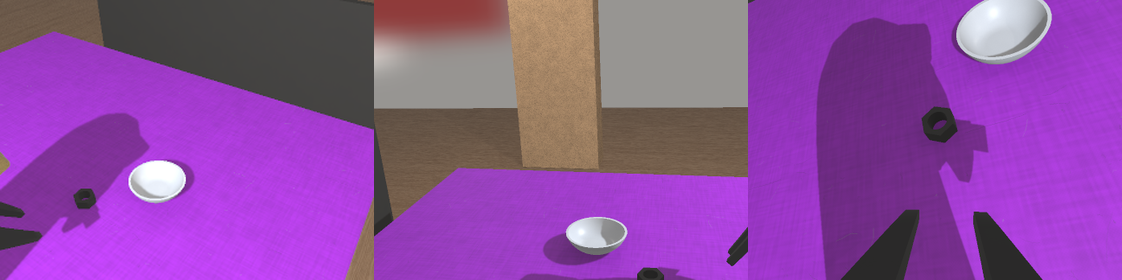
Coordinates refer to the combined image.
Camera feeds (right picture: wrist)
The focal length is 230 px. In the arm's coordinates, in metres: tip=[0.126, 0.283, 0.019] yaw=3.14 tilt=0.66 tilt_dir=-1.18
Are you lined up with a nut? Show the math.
Nut: pixel (937, 117)
Spot straight below the gripper: (961, 224)
Error right in the picture ≈ -0.020 m
Error up in the picture ≈ 0.089 m
Picture right, in the arm's axes = (cos(yaw), sin(yaw)) = (cos(3.14), sin(3.14)) = (-1.000, 0.002)
Picture up, in the arm's axes = (-sin(yaw), cos(yaw)) = (-0.002, -1.000)
Move = error right * picture right + error up * picture up = -0.020 * (-1.000, 0.002) + 0.089 * (-0.002, -1.000) = (0.020, -0.089) m
New position = tip + move = (0.126, 0.283) + (0.020, -0.089) = (0.146, 0.194) m
Length of the move = sqrt(0.020^2 + (-0.089)^2) = 0.091 m
Lined up (within 0.02 m)? 0.091 >= 0.02, so no
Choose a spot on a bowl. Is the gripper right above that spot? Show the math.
Bowl: pixel (1003, 30)
Spot straight below the gripper: (961, 224)
Error right in the picture ≈ 0.042 m
Error up in the picture ≈ 0.179 m
Picture right, in the arm's axes = (cos(yaw), sin(yaw)) = (cos(3.14), sin(3.14)) = (-1.000, 0.002)
Picture up, in the arm's axes = (-sin(yaw), cos(yaw)) = (-0.002, -1.000)
Move = error right * picture right + error up * picture up = 0.042 * (-1.000, 0.002) + 0.179 * (-0.002, -1.000) = (-0.042, -0.179) m
New position = tip + move = (0.126, 0.283) + (-0.042, -0.179) = (0.084, 0.104) m
Length of the move = sqrt((-0.042)^2 + (-0.179)^2) = 0.184 m
Lined up (within 0.02 m)? 0.184 >= 0.02, so no
